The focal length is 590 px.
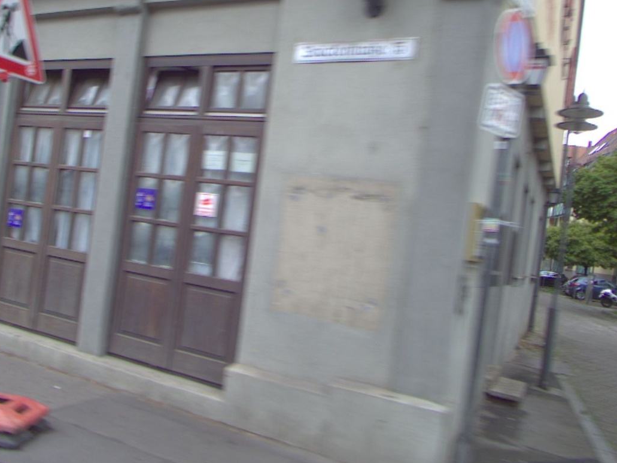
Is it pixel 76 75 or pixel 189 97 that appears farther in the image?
pixel 76 75

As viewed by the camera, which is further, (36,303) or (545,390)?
(545,390)

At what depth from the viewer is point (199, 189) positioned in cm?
487

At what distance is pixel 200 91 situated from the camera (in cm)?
487

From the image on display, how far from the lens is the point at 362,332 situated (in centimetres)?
413

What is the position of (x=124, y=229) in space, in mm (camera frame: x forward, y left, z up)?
(5120, 1644, 23)

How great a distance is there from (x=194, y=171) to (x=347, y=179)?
1363 mm

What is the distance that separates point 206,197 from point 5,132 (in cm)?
254

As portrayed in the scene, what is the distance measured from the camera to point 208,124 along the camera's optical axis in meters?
4.87

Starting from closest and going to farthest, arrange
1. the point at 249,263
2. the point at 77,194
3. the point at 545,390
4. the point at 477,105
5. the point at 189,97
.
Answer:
1. the point at 477,105
2. the point at 249,263
3. the point at 189,97
4. the point at 77,194
5. the point at 545,390

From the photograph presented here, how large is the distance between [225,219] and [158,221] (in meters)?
0.65

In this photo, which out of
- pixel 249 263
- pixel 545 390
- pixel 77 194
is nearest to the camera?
pixel 249 263

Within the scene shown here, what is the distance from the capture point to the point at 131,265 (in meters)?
5.06

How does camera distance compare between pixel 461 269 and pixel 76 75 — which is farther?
pixel 76 75

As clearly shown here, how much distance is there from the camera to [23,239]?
5681 millimetres

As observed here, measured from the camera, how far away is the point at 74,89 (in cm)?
570

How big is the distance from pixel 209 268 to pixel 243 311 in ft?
1.77

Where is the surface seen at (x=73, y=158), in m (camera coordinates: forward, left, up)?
(5.53, 2.27, 0.68)

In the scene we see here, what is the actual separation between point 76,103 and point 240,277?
8.23 feet

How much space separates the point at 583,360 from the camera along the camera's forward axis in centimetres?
1123

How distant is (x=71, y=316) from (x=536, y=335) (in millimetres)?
11674

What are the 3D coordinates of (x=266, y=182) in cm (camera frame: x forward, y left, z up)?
(451, 33, 36)

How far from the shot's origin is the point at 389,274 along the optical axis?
408 centimetres
